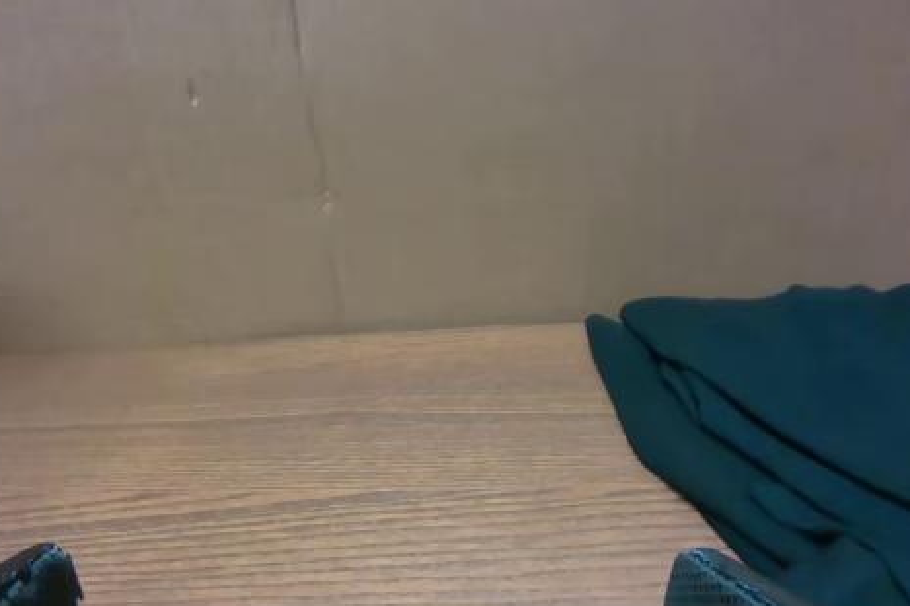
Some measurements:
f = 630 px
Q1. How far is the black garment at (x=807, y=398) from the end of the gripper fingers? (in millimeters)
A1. 434

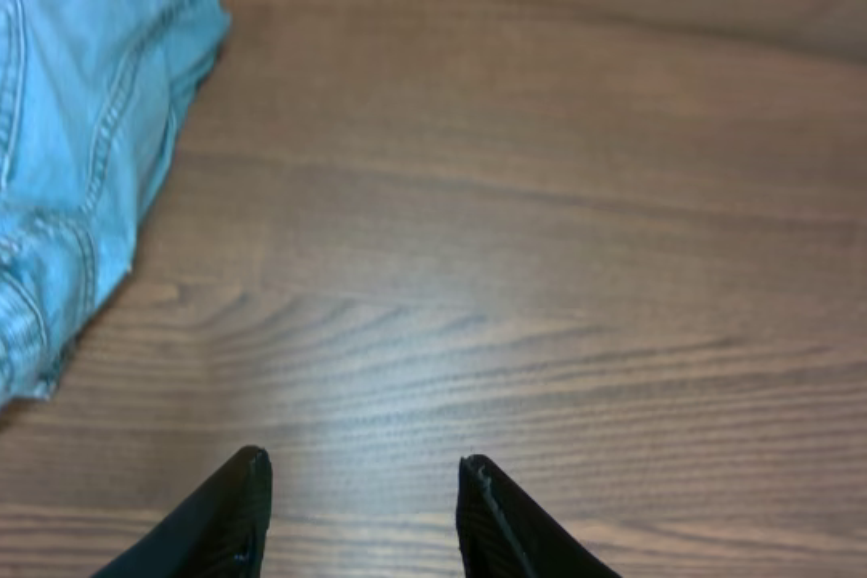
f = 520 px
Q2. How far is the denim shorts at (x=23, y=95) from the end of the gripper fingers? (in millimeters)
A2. 289

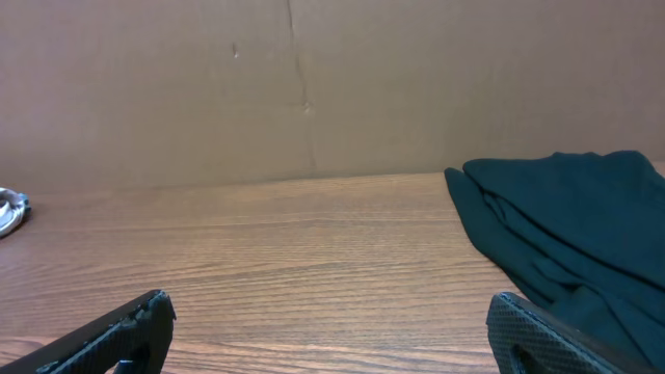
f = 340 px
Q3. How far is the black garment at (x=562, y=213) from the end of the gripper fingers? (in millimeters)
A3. 431

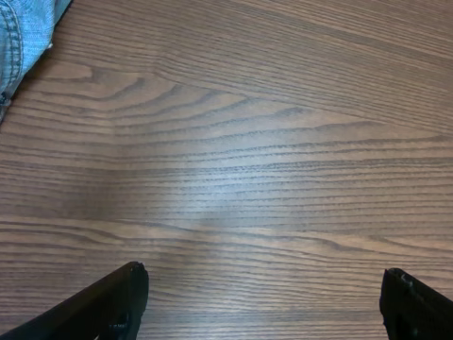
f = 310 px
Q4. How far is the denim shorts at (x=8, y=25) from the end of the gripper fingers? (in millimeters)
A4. 218

